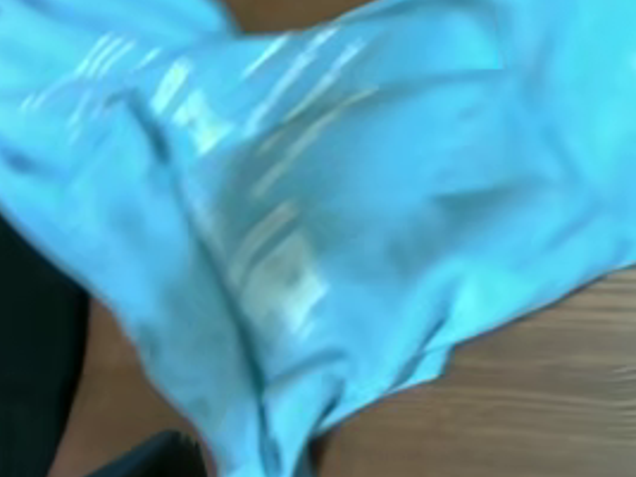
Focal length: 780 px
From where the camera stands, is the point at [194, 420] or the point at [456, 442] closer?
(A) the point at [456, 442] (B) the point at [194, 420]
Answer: A
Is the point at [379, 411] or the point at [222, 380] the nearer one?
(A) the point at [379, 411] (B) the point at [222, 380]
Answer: A
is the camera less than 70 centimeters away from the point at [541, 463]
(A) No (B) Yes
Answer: B
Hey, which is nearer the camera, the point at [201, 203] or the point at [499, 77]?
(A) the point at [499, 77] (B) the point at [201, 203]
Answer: A
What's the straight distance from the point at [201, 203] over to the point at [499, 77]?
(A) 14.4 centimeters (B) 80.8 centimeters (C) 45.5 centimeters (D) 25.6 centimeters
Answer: D
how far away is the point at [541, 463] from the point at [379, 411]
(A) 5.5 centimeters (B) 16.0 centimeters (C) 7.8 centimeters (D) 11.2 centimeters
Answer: D
